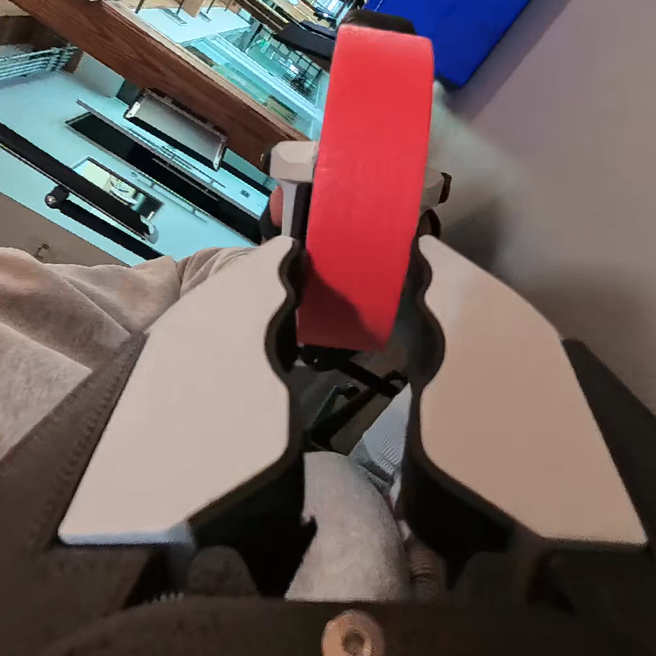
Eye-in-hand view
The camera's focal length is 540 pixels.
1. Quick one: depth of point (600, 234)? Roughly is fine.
roughly 21 cm
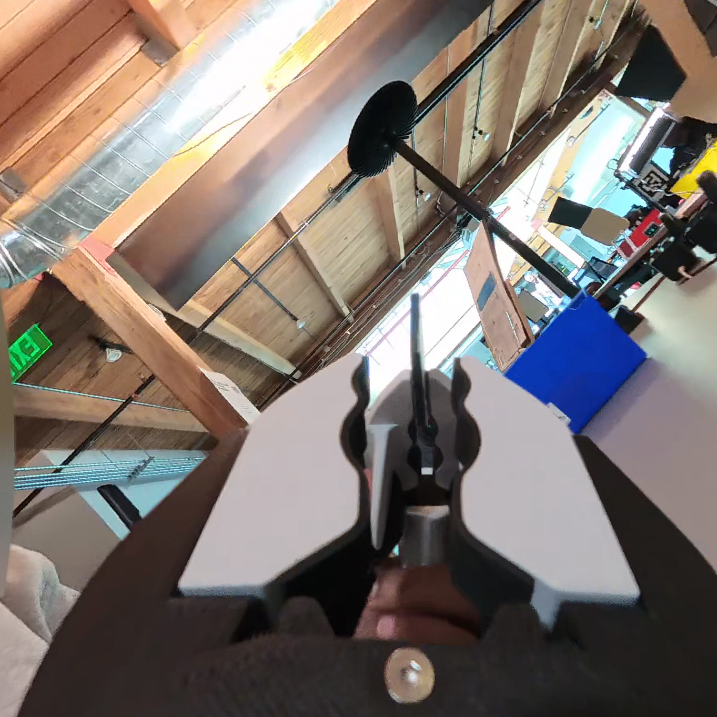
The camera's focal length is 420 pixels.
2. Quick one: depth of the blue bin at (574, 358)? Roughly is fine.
roughly 43 cm
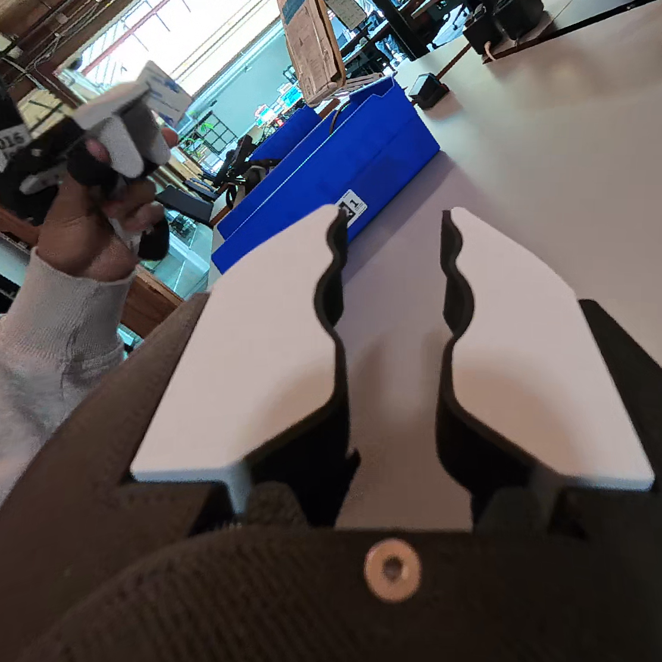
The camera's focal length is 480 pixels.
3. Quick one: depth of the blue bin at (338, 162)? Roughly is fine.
roughly 50 cm
